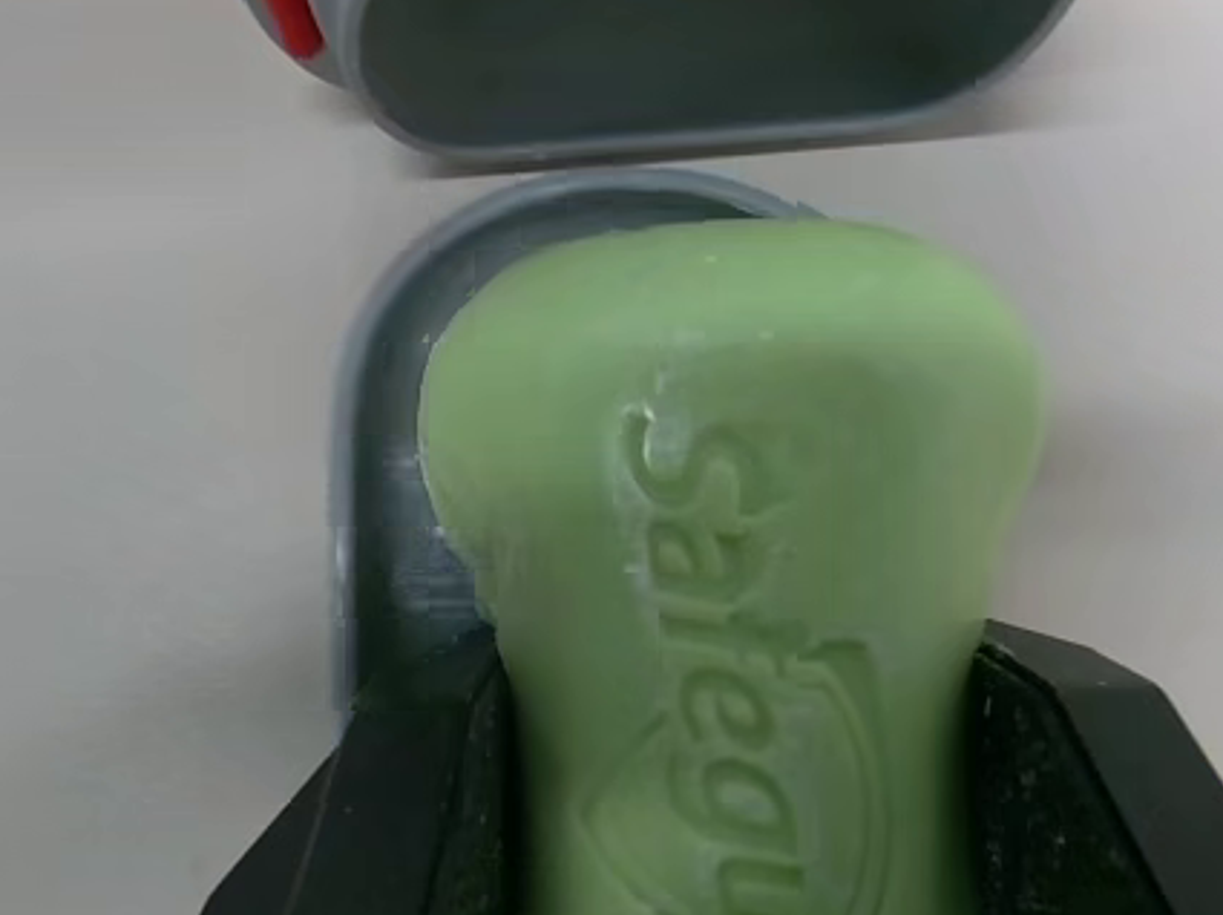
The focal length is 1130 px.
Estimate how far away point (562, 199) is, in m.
0.099
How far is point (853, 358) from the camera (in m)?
0.078
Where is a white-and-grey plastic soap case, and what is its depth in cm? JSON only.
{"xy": [853, 27], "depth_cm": 10.6}
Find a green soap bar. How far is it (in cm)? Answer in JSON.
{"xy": [732, 450], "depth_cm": 7.7}
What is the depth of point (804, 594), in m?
0.078
